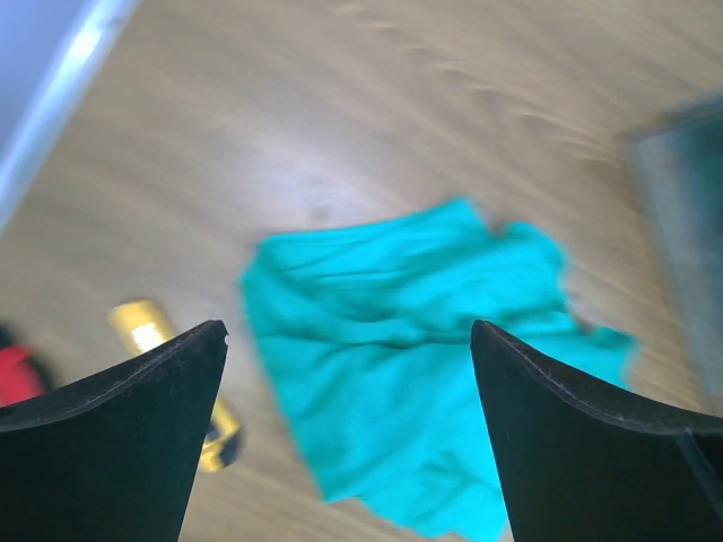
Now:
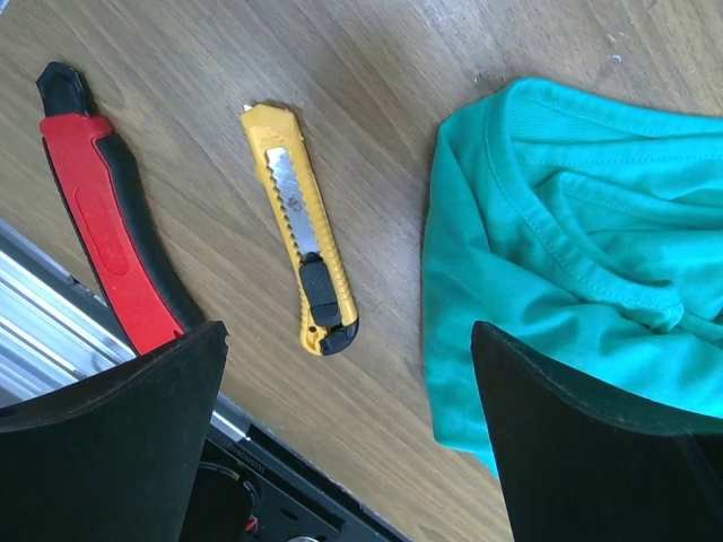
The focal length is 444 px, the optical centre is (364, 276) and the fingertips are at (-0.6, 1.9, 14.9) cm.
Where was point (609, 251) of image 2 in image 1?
[366, 311]
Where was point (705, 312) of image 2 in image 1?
[443, 327]
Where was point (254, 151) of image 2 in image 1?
[123, 335]
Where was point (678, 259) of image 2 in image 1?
[408, 301]
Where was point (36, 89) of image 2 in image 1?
out of view
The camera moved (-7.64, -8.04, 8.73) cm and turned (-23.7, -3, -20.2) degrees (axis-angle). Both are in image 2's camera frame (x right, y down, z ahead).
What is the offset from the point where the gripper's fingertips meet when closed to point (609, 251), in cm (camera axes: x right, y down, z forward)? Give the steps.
In image 1: (366, 311)
Lens distortion: small
Corrected for the turn = (366, 311) rotated by (23.7, 3, 20.2) degrees = (411, 128)
Disparity in x = 411 - 609 = -198 px
Pixels from centre = 411 - 364 = 47 px
Depth = (focal length * move right - pixels from centre * move ahead) / disparity = (444 * (-7.64) - 47 * 8.73) / (-198) = (-3392.16 - 410.31) / (-198) = -3802.47 / (-198) = 19.2 cm
Right of the camera = (x - centre x) * depth / focal length = (609 - 364) * 19.2 / 444 = 10.6 cm
Down from the camera = (y - centre y) * depth / focal length = (251 - 276) * 19.2 / 444 = -1.1 cm
Offset = (right, down, depth) - fingertips = (10.6, -1.1, 19.2) - (-0.6, 1.9, 14.9) = (11.2, -3.0, 4.3) cm
Between the fingers? no
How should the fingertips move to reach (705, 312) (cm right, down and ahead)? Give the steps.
In image 1: (443, 327)
Lens distortion: small
Corrected for the turn = (443, 327) rotated by (23.7, 3, 20.2) degrees = (479, 173)
Disparity in x = 479 - 705 = -226 px
Pixels from centre = 479 - 364 = 115 px
Depth = (focal length * move right - pixels from centre * move ahead) / disparity = (444 * (-7.64) - 115 * 8.73) / (-226) = (-3392.16 - 1003.95) / (-226) = -4396.11 / (-226) = 19.5 cm
Right of the camera ≈ 15.2 cm
Down from the camera ≈ 1.6 cm
Offset = (right, down, depth) - fingertips = (15.2, 1.6, 19.5) - (-0.6, 1.9, 14.9) = (15.8, -0.3, 4.6) cm
Between the fingers? no
